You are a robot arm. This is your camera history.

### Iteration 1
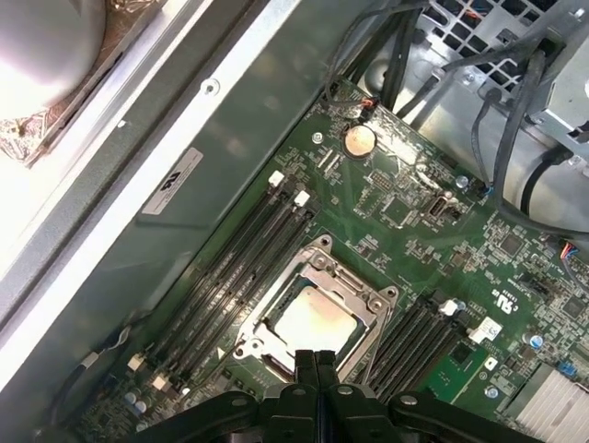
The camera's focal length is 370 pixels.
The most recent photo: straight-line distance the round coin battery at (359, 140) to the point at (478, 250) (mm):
108
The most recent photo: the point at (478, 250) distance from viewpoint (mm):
242

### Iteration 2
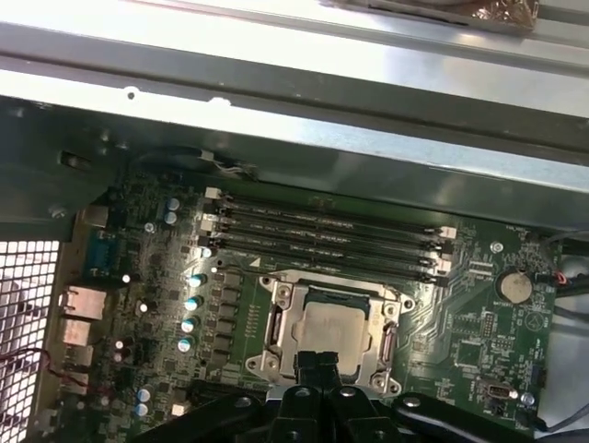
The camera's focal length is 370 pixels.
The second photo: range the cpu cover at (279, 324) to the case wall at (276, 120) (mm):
167
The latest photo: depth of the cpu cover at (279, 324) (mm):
234
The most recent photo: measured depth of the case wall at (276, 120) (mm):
93
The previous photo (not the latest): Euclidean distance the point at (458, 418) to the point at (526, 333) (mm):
180
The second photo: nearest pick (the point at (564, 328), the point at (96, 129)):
point at (96, 129)
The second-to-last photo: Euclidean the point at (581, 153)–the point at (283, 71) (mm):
145
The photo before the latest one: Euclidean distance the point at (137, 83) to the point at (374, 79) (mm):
176
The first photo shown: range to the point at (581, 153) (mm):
171
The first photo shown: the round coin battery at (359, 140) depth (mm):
239
